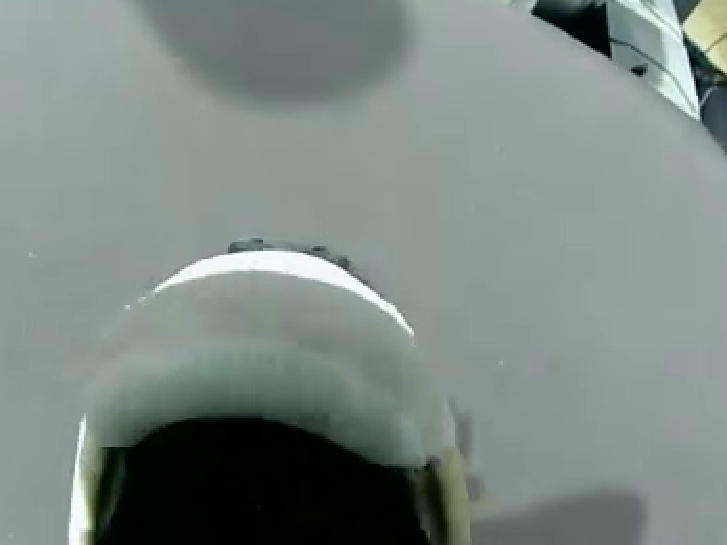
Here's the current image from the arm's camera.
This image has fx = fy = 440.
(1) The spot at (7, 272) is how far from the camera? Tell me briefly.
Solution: About 14.2cm from the camera.
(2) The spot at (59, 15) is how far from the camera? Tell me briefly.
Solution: About 17.9cm from the camera.
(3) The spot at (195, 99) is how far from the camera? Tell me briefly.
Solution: About 17.9cm from the camera.
